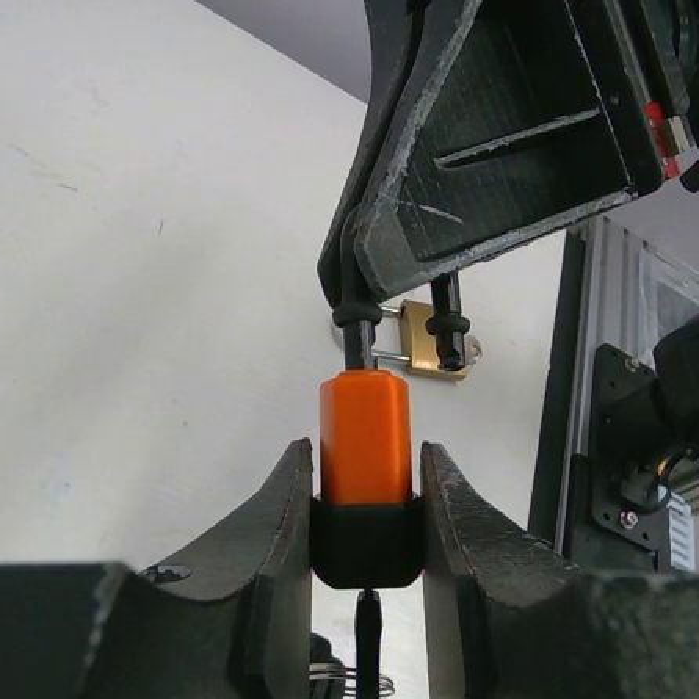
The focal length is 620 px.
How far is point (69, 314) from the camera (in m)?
0.39
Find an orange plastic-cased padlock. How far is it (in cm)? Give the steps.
Pixel: (364, 403)
Edges: (365, 370), (365, 503)
Span in the image = 503 − 370 = 133 px
True span ≈ 2.6 cm
Distance = focal length × true span / span in the image = 620 × 2.6 / 133 = 12.1 cm
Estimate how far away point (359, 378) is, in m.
0.12
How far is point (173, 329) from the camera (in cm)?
42.0
